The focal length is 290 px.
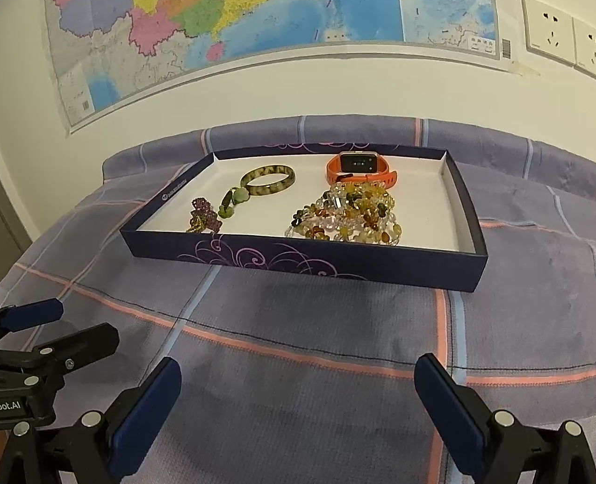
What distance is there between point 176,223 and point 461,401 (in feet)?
0.943

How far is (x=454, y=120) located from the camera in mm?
335

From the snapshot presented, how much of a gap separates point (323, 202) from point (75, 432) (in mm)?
218

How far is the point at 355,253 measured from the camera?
0.562 ft

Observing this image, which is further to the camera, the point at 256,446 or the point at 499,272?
the point at 499,272

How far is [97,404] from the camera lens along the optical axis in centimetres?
12.6

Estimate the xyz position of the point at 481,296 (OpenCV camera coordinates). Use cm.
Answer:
(12.0, 3.2, 15.7)

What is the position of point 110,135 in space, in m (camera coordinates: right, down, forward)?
(-0.426, -0.261, 0.527)

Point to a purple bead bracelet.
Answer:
(204, 215)

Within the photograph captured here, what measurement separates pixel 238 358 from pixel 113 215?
302 mm

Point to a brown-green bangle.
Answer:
(270, 179)

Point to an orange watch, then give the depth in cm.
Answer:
(358,167), 30.8 cm

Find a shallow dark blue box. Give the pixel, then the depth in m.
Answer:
(294,260), 0.190 m

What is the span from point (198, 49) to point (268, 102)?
6.17 inches

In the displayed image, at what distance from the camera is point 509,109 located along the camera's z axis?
0.290 m

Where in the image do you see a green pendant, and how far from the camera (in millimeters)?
(235, 201), 291 millimeters

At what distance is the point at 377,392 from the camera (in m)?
0.122

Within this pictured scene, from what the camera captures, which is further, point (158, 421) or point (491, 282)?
point (491, 282)

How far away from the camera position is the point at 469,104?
0.313 meters

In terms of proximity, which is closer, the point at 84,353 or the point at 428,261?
the point at 84,353

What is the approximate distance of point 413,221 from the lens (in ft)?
0.752

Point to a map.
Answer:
(247, 8)

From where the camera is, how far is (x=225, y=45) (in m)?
0.361
